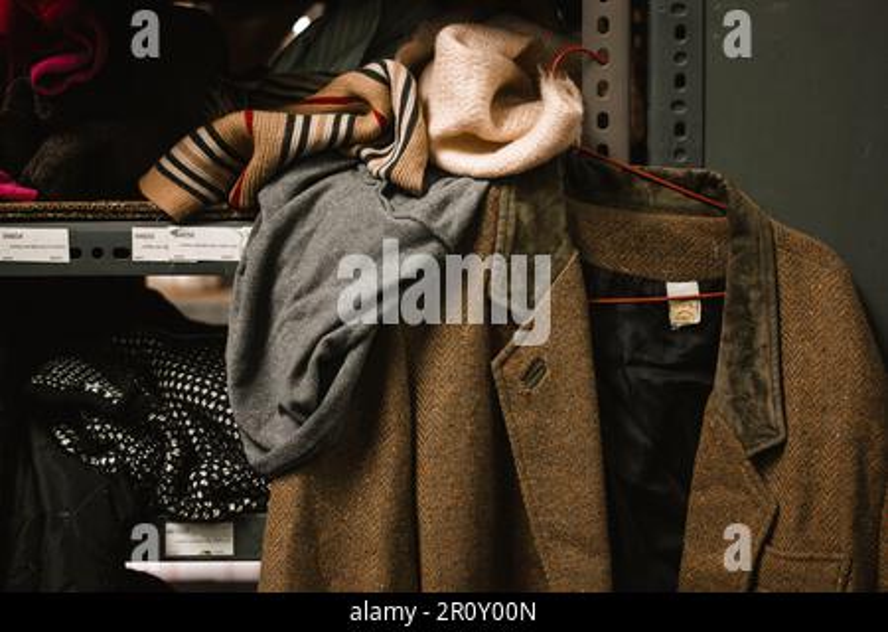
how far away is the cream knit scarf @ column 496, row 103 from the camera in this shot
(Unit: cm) about 115.6 centimeters
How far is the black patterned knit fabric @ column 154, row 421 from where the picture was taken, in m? about 1.216 meters
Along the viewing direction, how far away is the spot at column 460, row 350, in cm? about 111.4 centimeters
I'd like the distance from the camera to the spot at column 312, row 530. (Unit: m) about 1.114 meters
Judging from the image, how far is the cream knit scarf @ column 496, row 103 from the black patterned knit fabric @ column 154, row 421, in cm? about 44.2 centimeters
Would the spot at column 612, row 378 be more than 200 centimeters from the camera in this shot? no
